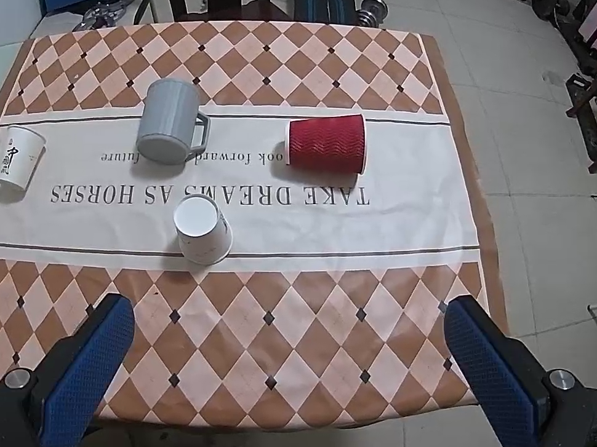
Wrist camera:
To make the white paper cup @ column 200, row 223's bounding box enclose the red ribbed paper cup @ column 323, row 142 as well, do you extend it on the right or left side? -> right
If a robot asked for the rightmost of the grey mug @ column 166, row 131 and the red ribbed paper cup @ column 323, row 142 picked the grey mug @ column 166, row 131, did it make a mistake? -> yes
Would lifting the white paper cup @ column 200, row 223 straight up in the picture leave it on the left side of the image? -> yes
